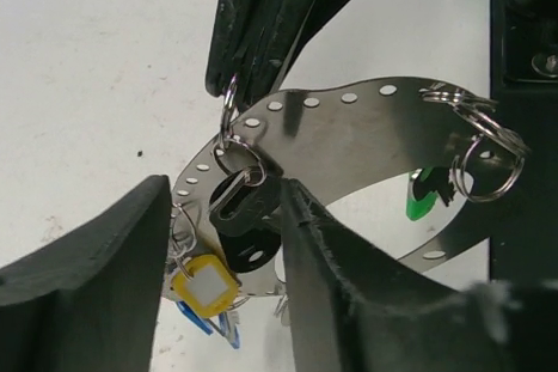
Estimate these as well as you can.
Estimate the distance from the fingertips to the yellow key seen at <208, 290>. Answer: Approx. 48 mm
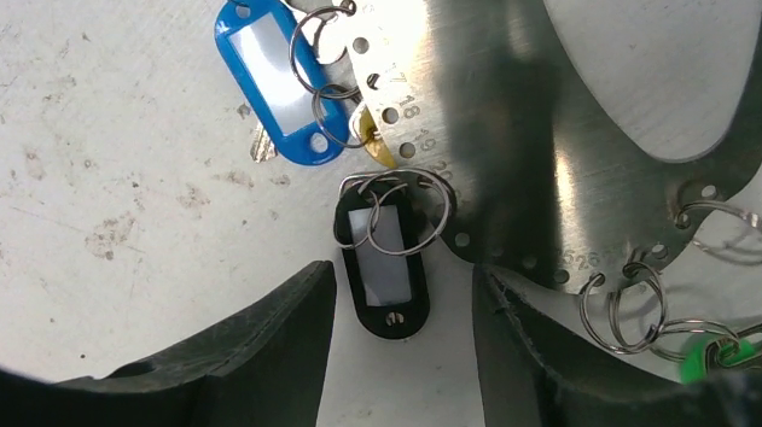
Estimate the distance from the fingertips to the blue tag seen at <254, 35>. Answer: Approx. 76 mm
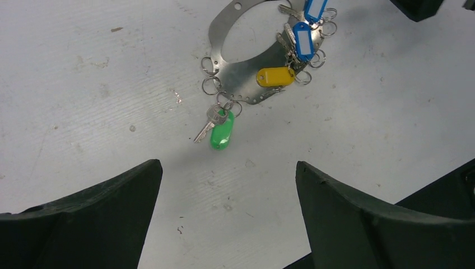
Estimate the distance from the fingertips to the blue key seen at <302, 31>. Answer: Approx. 234 mm
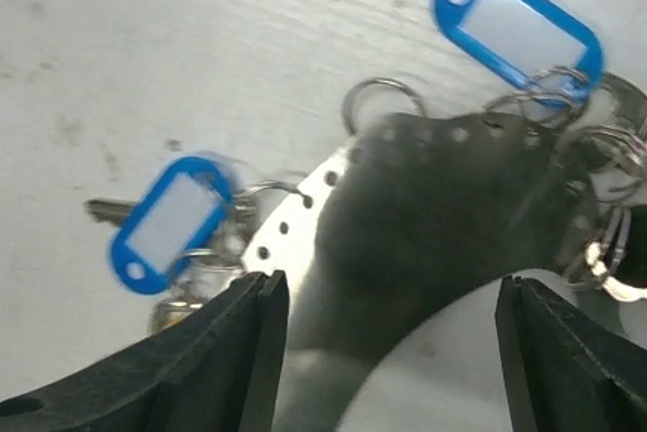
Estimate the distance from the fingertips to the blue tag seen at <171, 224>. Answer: Approx. 78 mm
